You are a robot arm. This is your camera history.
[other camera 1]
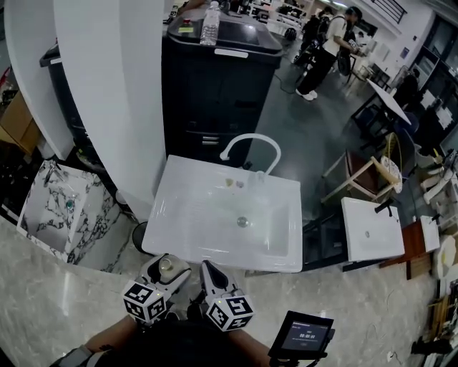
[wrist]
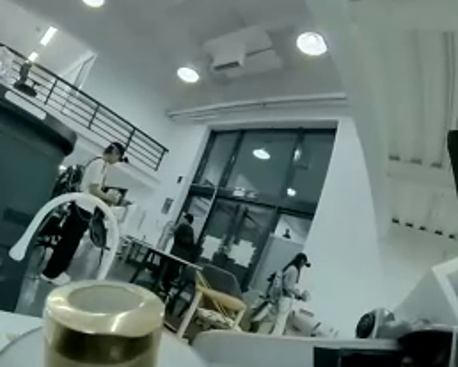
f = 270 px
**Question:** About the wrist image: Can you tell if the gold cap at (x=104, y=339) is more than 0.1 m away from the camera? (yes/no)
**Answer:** No

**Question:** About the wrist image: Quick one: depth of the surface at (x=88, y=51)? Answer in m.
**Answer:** 5.63 m

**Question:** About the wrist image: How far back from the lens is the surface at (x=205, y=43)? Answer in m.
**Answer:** 5.85 m

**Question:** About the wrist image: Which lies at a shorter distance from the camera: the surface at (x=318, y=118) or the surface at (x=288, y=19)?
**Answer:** The surface at (x=288, y=19)

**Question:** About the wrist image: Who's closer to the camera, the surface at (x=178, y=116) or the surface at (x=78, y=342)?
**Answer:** The surface at (x=78, y=342)

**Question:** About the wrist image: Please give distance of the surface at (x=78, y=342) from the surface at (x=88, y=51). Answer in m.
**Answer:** 7.12 m

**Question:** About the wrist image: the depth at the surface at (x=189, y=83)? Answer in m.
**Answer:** 6.98 m

